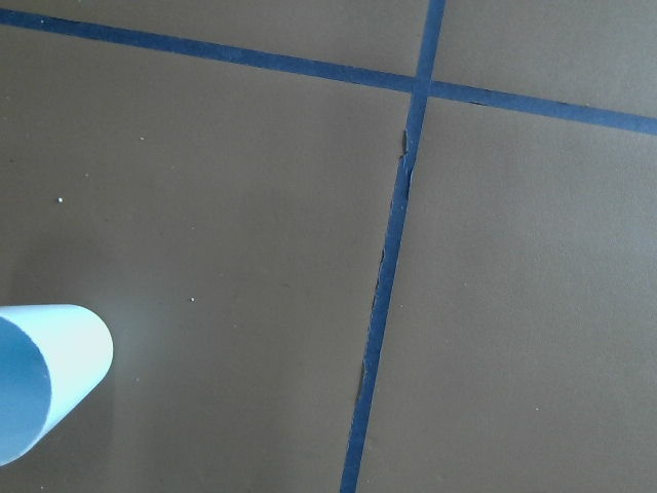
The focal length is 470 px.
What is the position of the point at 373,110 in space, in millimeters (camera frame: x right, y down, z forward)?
(27, -85, 298)

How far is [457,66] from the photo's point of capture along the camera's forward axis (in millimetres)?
296

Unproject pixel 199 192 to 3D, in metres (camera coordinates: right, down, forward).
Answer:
(-0.083, -0.033, 0.302)

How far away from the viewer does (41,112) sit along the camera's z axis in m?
0.30

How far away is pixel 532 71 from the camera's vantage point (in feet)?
0.97

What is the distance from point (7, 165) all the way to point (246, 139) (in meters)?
0.15

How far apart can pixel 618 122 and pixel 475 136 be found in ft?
0.29

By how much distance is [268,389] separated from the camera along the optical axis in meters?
0.30

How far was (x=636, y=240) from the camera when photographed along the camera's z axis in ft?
0.97

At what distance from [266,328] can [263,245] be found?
53 millimetres

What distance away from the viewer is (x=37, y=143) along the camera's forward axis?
30.3cm

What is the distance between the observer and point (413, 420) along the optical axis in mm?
303

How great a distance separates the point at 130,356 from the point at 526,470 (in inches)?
10.37

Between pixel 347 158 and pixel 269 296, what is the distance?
3.95 inches

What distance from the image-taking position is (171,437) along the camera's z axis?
0.31 metres

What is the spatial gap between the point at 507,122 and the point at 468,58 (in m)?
0.05

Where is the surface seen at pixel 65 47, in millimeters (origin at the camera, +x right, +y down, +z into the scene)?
(-168, -126, 301)

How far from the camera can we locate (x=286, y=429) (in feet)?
1.00
